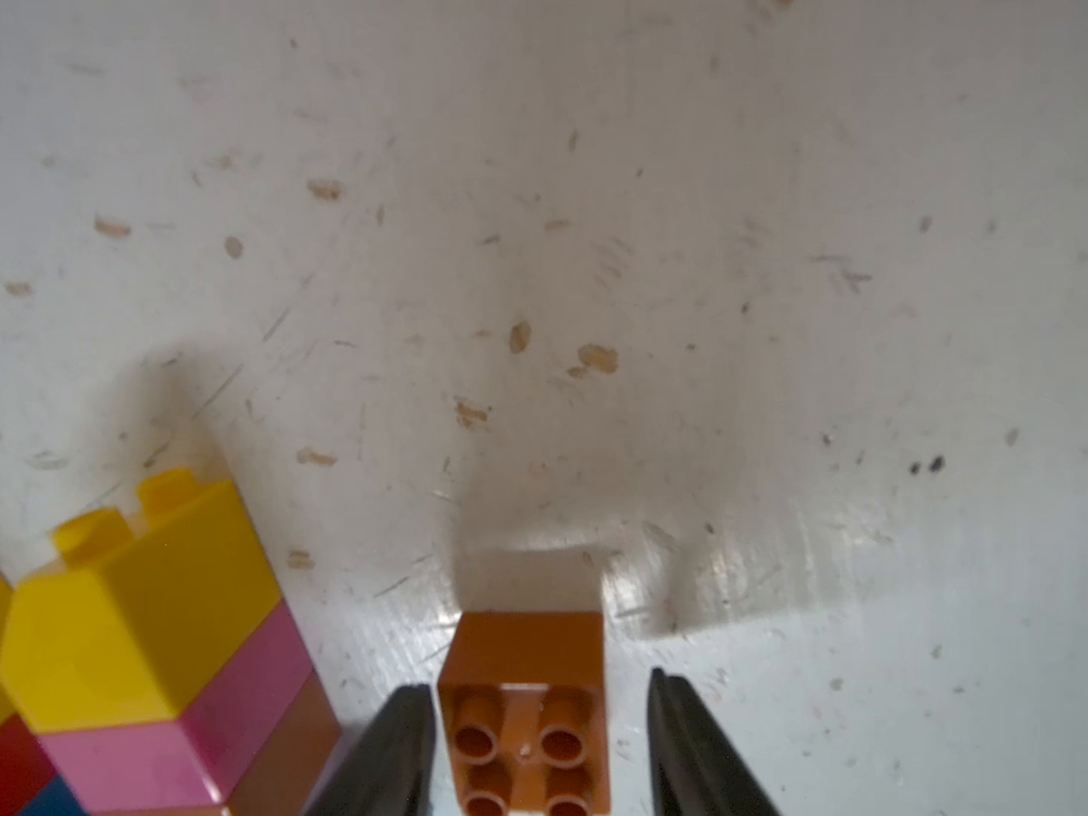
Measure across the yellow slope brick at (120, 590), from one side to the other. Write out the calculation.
Physical span ≈ 3.5 cm
Edge pixels: (81, 515), (183, 708)
Apparent span = √((183 − 81)² + (708 − 515)²) = 218 px
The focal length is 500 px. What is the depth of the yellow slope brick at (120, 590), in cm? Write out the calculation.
Depth = focal length × physical span ÷ apparent span = 500 × 3.5 ÷ 218 = 8.0 cm
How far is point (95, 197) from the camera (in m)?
0.090
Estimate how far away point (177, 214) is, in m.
0.090
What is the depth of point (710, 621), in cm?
10.8
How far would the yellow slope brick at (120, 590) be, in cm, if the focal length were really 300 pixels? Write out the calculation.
Depth = focal length × physical span ÷ apparent span = 300 × 3.5 ÷ 218 = 4.8 cm
